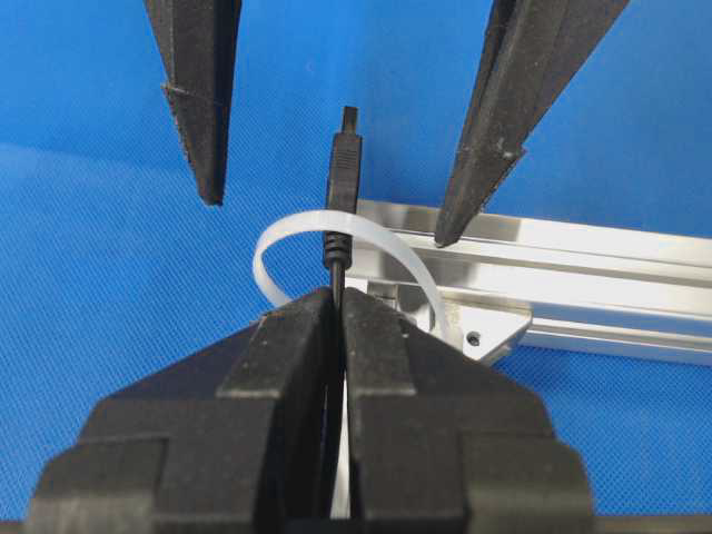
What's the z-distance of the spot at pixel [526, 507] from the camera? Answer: 0.067 m or so.
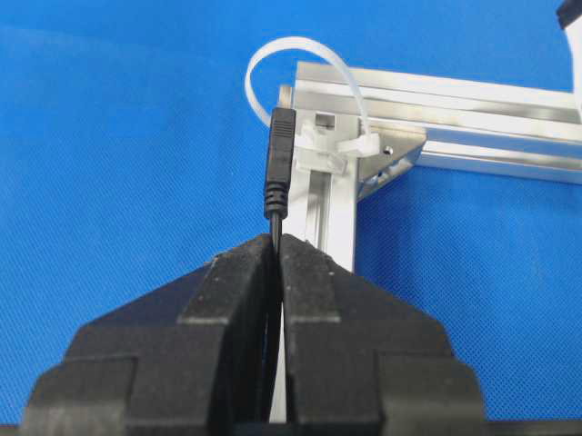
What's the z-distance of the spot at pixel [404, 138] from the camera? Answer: 0.238 m or so.
